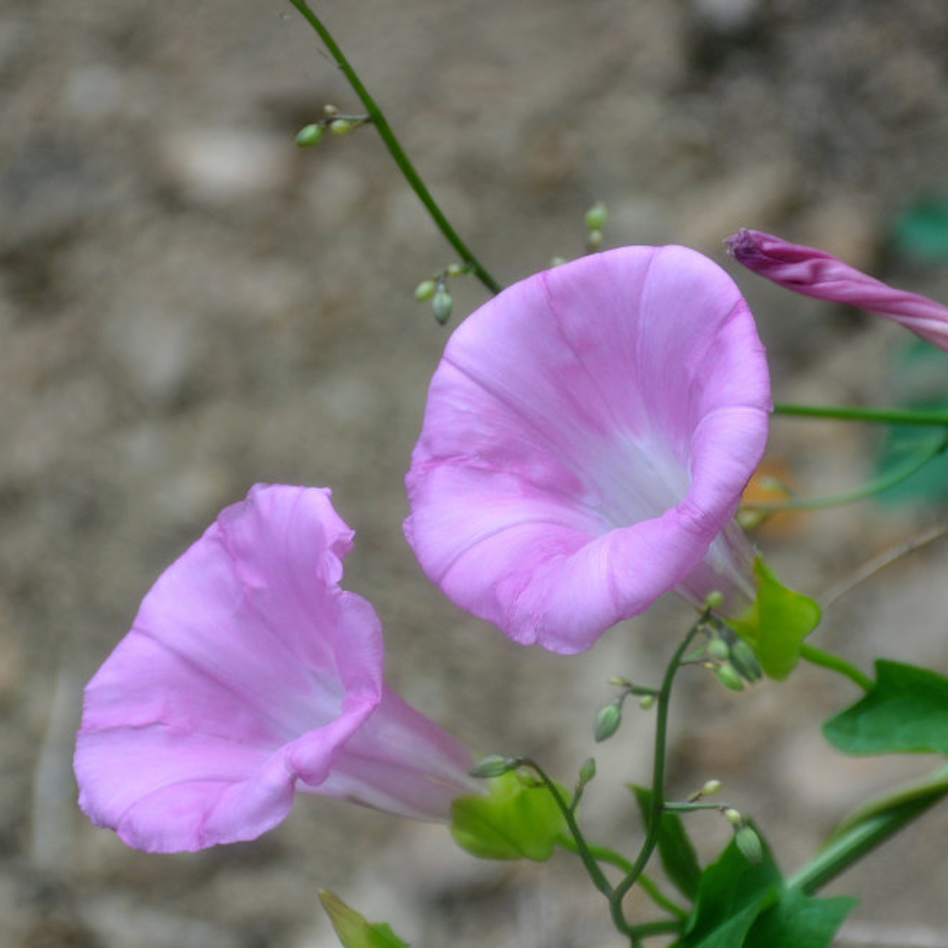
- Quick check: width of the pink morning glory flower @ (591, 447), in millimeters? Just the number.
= 53
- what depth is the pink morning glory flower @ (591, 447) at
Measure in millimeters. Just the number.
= 308
